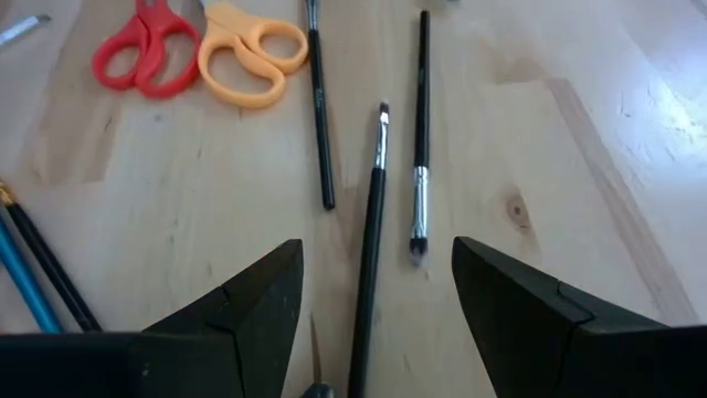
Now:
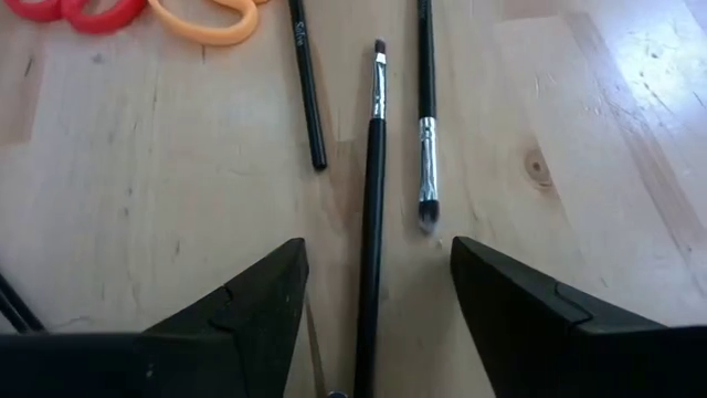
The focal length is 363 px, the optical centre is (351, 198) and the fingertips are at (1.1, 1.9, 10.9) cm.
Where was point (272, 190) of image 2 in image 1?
[289, 226]
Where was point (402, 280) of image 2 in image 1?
[394, 305]
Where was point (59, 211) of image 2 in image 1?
[120, 237]
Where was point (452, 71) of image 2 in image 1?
[445, 126]
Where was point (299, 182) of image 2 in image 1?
[311, 221]
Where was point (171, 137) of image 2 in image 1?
[210, 181]
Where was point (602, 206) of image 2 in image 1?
[576, 245]
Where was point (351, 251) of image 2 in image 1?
[352, 279]
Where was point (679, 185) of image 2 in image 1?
[649, 228]
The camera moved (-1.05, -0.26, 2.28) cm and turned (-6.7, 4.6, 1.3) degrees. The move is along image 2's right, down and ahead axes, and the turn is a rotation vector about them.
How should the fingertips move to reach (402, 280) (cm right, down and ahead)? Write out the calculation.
Match in image 1: (394, 305)
Lens distortion: small
Without the rotation = (394, 305) rotated by (6.7, -4.6, -1.3) degrees = (366, 259)
Shift in x = 366 - 402 = -36 px
Pixels from centre = 366 - 351 = 15 px
Depth = (focal length × move right - pixels from centre × move ahead) / shift = (363 × (-1.05) - 15 × 2.28) / (-36) = (-381.15 - 34.2) / (-36) = -415.35 / (-36) = 11.5 cm
Right of the camera = (x - centre x) × depth / focal length = (402 - 351) × 11.5 / 363 = 1.6 cm
Down from the camera = (y - centre y) × depth / focal length = (280 - 198) × 11.5 / 363 = 2.6 cm
From the fingertips = (right, down, depth) - fingertips = (1.6, 2.6, 11.5) - (1.1, 1.9, 10.9) = (0.5, 0.7, 0.6) cm
Between the fingers? yes
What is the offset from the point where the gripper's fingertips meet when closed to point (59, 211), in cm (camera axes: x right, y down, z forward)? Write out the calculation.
Match in image 1: (120, 237)
Lens distortion: small
Without the rotation = (120, 237) rotated by (6.7, -4.6, -1.3) degrees = (79, 201)
Shift in x = 79 - 59 = 20 px
Pixels from centre = 79 - 351 = -272 px
Depth = (focal length × move right - pixels from centre × move ahead) / shift = (363 × (-1.05) - (-272) × 2.28) / 20 = (-381.15 - (-620.16)) / 20 = 239.01 / 20 = 12.0 cm
Right of the camera = (x - centre x) × depth / focal length = (59 - 351) × 12.0 / 363 = -9.7 cm
Down from the camera = (y - centre y) × depth / focal length = (211 - 198) × 12.0 / 363 = 0.4 cm
From the fingertips = (right, down, depth) - fingertips = (-9.7, 0.4, 12.0) - (1.1, 1.9, 10.9) = (-10.8, -1.5, 1.1) cm
Between the fingers? no
